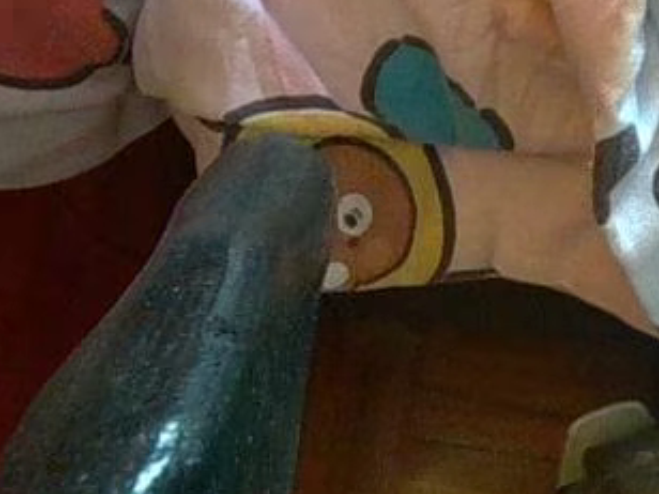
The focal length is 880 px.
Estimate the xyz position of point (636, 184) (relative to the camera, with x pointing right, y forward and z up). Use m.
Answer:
(0.065, 0.175, 0.013)

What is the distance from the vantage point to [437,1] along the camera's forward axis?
219 millimetres

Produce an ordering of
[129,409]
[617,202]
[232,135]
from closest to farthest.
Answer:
[129,409]
[617,202]
[232,135]

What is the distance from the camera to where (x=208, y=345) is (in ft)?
0.214

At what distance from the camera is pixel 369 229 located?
10.53 inches

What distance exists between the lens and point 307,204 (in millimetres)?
91

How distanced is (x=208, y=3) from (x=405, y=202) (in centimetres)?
8.2

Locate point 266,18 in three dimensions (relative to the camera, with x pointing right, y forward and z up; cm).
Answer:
(-1.8, 24.1, 6.4)

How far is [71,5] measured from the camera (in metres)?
0.249

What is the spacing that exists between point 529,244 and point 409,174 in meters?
0.045

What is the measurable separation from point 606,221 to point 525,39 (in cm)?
6.2

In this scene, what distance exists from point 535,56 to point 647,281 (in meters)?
0.067

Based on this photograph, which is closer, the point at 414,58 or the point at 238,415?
the point at 238,415

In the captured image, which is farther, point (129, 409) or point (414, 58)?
point (414, 58)

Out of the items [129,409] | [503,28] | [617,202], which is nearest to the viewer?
[129,409]

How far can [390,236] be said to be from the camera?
10.62 inches

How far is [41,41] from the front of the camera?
0.831 ft

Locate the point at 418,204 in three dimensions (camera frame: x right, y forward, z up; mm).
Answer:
(27, 266, 13)

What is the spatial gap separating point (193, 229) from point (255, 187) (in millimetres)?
11

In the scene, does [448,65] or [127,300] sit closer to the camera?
[127,300]

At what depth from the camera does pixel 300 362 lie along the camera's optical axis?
3.40 inches

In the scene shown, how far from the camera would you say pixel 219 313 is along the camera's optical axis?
2.66 inches
